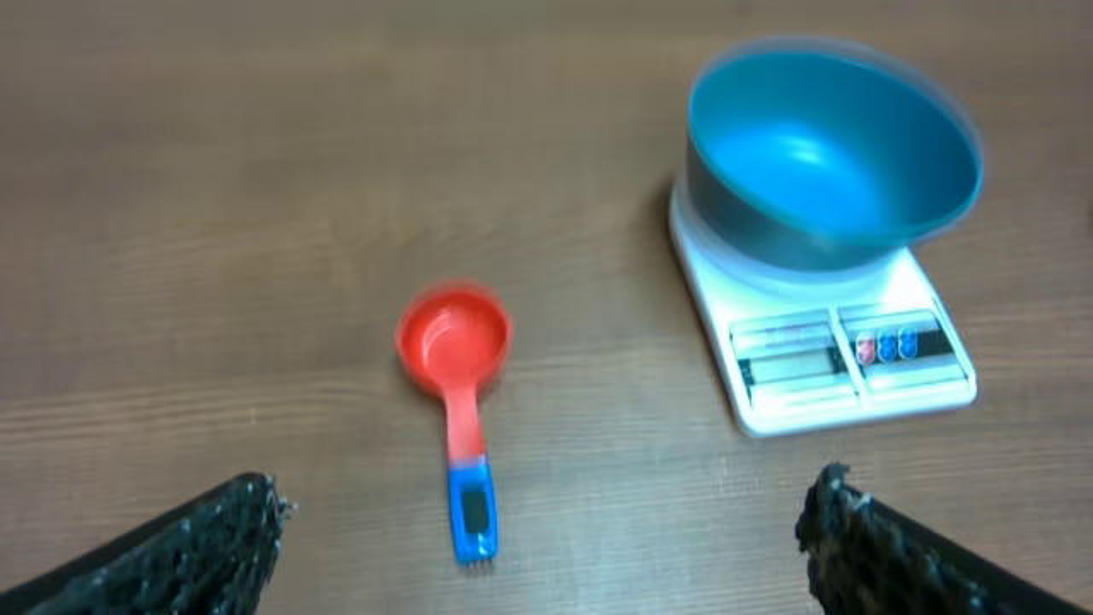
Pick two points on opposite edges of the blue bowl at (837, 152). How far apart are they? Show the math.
Actual size ≈ 16.7 cm
Edge pixels: (689, 154), (981, 154)
Size in the image = 981 - 689 = 292 px
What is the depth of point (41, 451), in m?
0.304
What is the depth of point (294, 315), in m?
0.357
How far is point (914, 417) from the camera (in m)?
0.335
